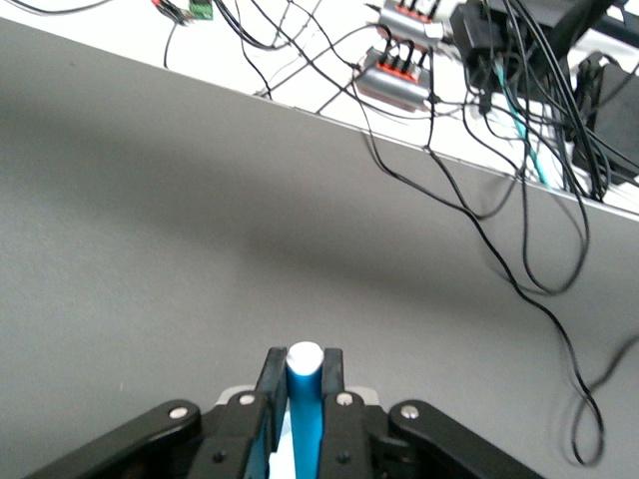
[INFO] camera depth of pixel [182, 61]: 472mm
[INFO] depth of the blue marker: 148mm
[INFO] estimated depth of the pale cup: no pale cup visible
